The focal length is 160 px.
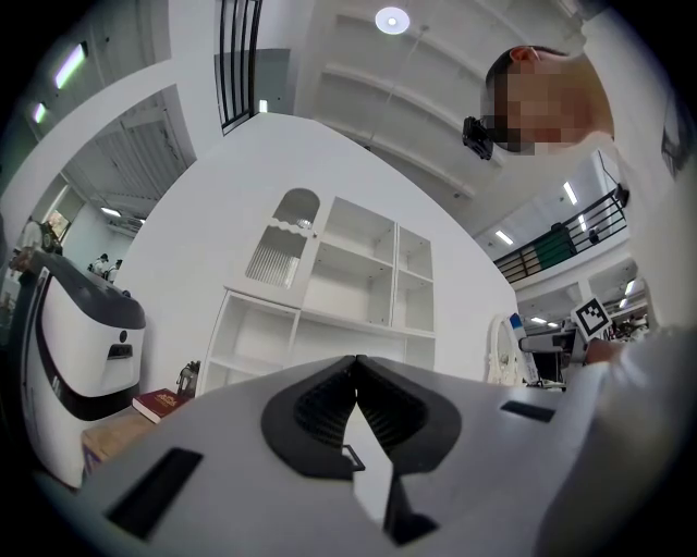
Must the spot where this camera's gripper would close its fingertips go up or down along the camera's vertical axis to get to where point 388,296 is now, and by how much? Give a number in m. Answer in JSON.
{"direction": "down", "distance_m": 0.046}

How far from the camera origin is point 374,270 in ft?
2.961

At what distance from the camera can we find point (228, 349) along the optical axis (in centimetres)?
58.4

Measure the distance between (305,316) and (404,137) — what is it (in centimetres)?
533.3

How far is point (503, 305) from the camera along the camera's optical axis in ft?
4.992

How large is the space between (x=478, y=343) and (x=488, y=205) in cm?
525.7

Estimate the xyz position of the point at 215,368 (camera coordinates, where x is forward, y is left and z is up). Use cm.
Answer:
(46.7, 51.8, -34.9)

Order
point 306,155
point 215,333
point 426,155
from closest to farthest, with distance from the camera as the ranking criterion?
1. point 215,333
2. point 306,155
3. point 426,155

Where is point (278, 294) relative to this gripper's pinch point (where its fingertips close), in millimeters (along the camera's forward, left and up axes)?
(462, 279, -12)

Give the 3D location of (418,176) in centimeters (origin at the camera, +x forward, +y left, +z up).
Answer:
(444.7, -207.3, 310.6)

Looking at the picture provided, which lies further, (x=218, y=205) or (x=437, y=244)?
(x=437, y=244)

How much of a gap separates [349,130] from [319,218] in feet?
16.005

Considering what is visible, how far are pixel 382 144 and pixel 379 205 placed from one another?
13.605ft

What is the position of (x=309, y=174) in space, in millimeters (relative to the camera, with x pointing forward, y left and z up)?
(1247, 358, 870)

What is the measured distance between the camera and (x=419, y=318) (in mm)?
927

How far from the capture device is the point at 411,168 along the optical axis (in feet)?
14.052

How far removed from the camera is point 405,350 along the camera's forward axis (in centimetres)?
95.3

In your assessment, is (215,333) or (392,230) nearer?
(215,333)

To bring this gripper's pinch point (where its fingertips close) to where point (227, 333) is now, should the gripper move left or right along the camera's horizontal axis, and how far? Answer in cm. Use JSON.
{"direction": "left", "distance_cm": 51.0}

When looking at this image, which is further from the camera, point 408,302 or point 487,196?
point 487,196

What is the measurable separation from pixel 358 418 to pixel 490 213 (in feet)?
20.088

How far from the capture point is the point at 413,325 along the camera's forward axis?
0.958 meters

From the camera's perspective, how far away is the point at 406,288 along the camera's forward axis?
105.5 cm

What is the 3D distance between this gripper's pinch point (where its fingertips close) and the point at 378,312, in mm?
747

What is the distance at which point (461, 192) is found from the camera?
4469mm

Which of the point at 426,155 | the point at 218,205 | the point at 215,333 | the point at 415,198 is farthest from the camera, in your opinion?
the point at 426,155

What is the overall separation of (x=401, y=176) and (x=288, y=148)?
4.144 ft
